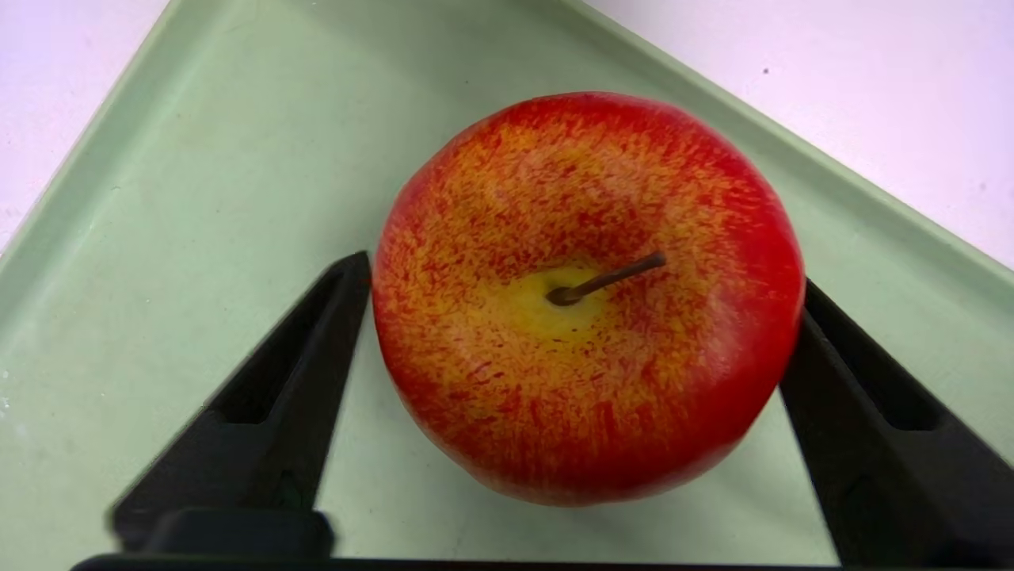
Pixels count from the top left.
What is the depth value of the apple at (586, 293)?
7.9 cm
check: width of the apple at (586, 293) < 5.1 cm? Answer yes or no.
no
